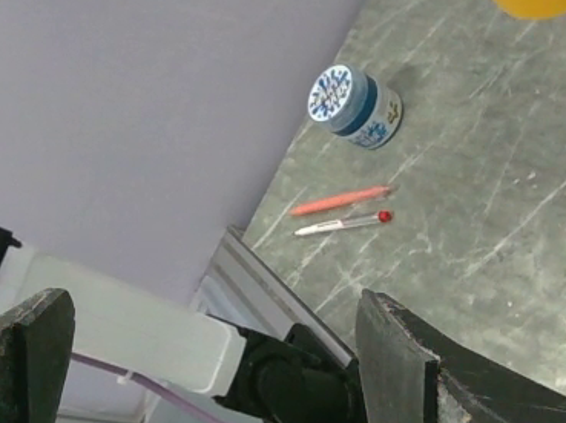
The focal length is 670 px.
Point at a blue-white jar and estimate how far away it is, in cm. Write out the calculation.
Pixel: (355, 106)
Endpoints: (317, 82), (394, 132)
Size in the image = sqrt((394 - 317)^2 + (132 - 82)^2) = 92 px
Physical size ≈ 8.9 cm
Depth = focal length * physical size / size in the image = 670 * 8.9 / 92 = 64.8 cm
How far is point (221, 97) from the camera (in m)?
0.748
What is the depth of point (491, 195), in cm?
54.1
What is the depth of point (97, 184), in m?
0.731
